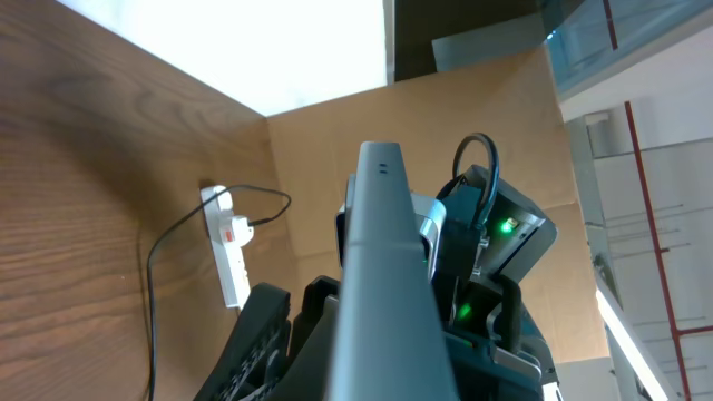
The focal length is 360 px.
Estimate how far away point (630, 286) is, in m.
2.913
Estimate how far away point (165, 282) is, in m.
0.471
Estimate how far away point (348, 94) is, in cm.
99.9
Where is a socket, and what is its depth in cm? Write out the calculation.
Location: (232, 251)
Opposite edges: (212, 250), (249, 241)
Apparent size = sqrt((249 - 212)**2 + (250 - 241)**2) = 38 px
Actual size ~ 6.2 cm
Depth = focal length * actual size / apparent size = 360 * 6.2 / 38 = 58.7 cm
